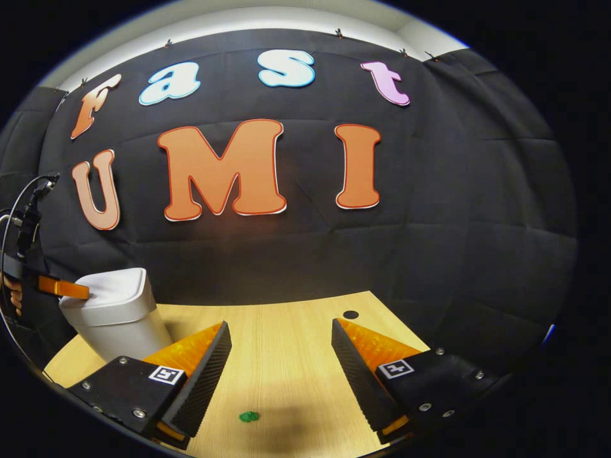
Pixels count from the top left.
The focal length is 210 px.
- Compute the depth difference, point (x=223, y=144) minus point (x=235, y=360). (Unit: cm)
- Point (x=223, y=144) is farther from the camera than point (x=235, y=360) by 11.6 centimetres.
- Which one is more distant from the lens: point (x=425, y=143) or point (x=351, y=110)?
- Of point (x=425, y=143) and point (x=351, y=110), the one with the larger depth is point (x=425, y=143).
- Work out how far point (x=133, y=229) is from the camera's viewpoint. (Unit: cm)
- Seen from the camera, point (x=133, y=229) lies at a depth of 48.5 centimetres.
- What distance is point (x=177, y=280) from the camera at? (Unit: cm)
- The camera is separated from point (x=177, y=280) by 56.2 centimetres.
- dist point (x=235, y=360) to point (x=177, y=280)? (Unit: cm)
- The real-world distance between point (x=235, y=360) and point (x=177, y=280) is approximately 36.1 centimetres.
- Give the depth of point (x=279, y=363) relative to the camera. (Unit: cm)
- The camera is separated from point (x=279, y=363) by 37.9 centimetres.
